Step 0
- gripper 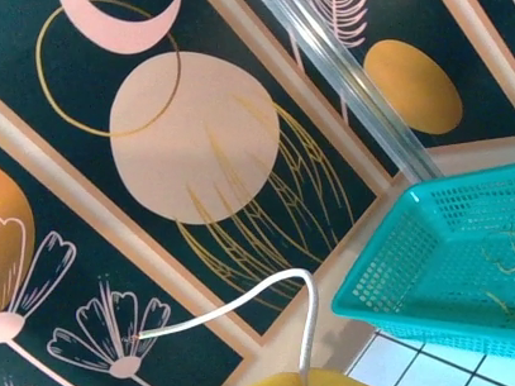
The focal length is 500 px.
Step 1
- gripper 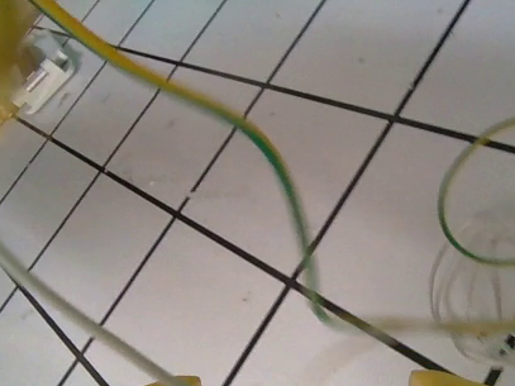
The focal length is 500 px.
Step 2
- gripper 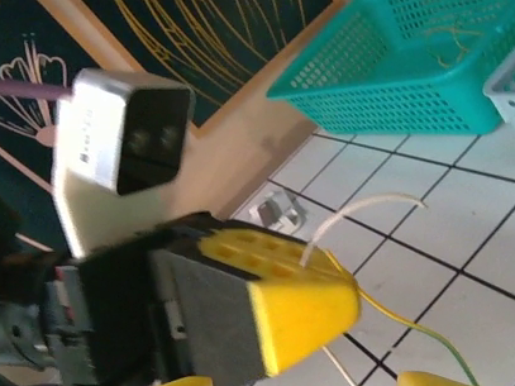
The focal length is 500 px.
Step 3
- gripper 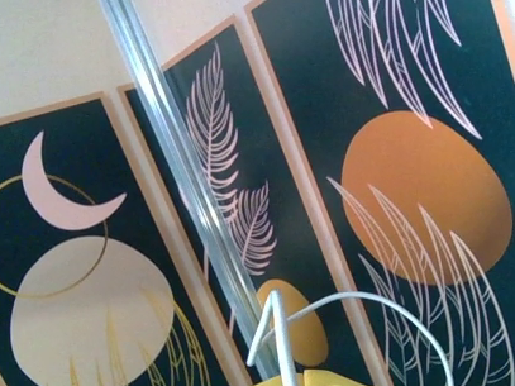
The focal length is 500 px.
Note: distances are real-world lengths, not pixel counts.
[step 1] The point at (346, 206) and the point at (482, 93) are 85 mm apart.
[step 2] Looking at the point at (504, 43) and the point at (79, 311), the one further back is the point at (504, 43).
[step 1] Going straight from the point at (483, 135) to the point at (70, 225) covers 281 mm.
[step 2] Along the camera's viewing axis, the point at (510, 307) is 345 mm out.
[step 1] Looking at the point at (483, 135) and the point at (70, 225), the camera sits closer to the point at (483, 135).
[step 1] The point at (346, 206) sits 247 mm from the camera.
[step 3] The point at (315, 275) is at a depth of 793 mm.
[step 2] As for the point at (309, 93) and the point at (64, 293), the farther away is the point at (309, 93).
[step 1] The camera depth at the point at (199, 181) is 315 mm.
